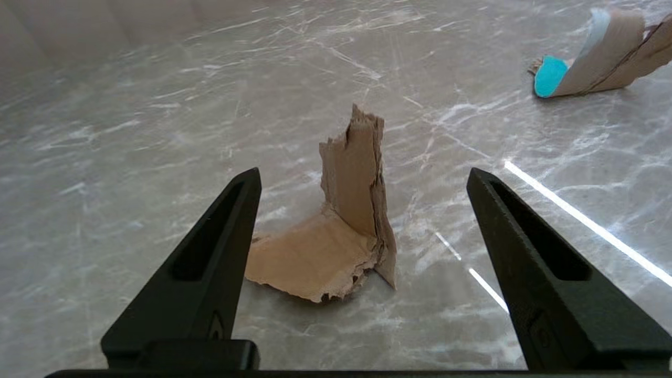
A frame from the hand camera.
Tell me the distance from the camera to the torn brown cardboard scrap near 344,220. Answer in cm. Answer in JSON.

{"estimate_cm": 17.2}

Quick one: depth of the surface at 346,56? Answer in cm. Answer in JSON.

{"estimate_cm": 30.9}

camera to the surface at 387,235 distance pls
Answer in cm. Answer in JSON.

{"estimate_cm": 15.3}

